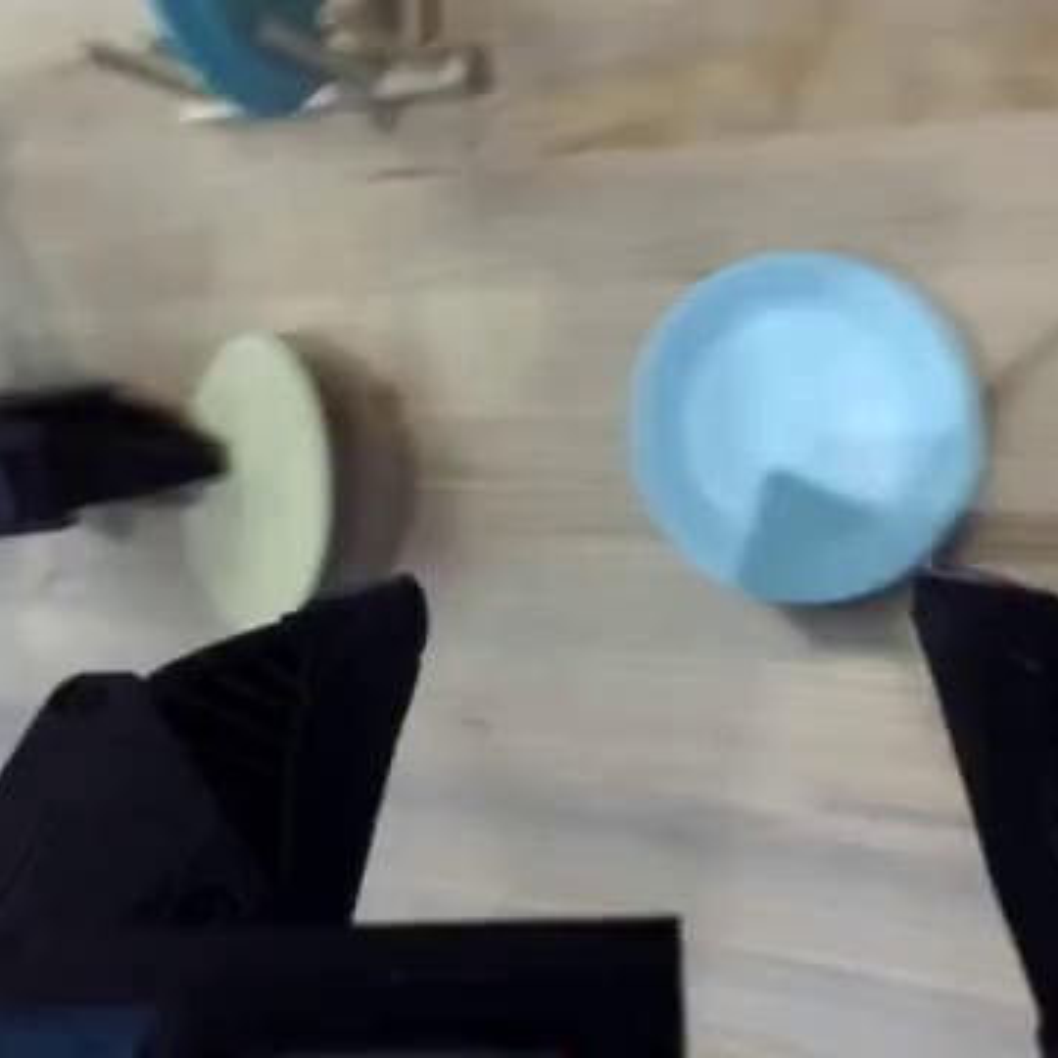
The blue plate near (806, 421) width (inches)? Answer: 5in, roughly.
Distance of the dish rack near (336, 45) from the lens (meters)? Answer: That's 0.37m.
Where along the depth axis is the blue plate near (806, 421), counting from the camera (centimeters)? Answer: I'd say 35cm.
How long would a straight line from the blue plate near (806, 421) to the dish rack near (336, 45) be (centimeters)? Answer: I get 21cm.
